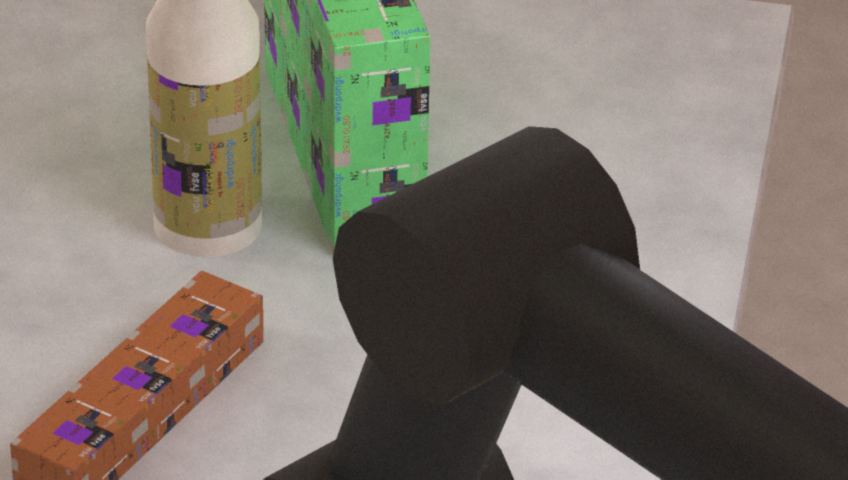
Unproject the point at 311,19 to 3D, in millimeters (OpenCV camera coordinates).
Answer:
(-70, -138, 2154)

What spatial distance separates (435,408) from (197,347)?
0.42 metres

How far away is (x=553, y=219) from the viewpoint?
159.7cm

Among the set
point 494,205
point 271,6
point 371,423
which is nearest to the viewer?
point 494,205

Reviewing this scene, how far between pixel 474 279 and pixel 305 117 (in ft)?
2.19

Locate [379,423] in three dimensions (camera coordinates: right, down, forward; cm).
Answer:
(-2.2, 9.0, 169.4)

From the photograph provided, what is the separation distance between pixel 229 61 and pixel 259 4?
0.32m

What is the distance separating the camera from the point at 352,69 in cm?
210.2

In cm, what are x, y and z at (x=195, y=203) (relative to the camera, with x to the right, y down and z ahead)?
(-14.4, -2.3, 216.2)

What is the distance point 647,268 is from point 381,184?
179 mm

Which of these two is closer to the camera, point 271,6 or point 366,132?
point 366,132

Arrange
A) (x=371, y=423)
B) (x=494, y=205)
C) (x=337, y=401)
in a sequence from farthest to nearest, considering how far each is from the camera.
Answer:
(x=337, y=401) > (x=371, y=423) > (x=494, y=205)

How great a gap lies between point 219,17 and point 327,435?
0.865ft

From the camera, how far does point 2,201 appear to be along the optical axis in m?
2.23

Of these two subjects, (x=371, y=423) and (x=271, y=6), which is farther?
(x=271, y=6)

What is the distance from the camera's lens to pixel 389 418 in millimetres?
1686

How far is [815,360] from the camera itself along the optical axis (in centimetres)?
307.0

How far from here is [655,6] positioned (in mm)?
2424

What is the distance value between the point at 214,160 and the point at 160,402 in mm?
185

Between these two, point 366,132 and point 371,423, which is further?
point 366,132

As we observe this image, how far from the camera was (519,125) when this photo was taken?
2307 millimetres

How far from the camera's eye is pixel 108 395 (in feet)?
6.63

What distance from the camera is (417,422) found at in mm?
1675
